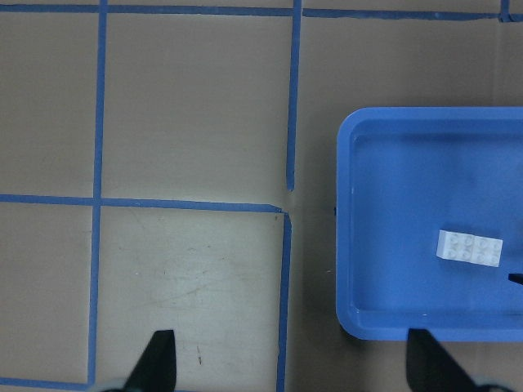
Jaw opening for the white block?
1) 0.031 m
2) 0.059 m
-> 1) 0.031 m
Depth of the tray from the viewer?
1) 0.457 m
2) 0.142 m
3) 0.310 m
4) 0.210 m
-> 1) 0.457 m
How long is the white block in actual size?
1) 0.197 m
2) 0.041 m
3) 0.069 m
4) 0.116 m
-> 3) 0.069 m
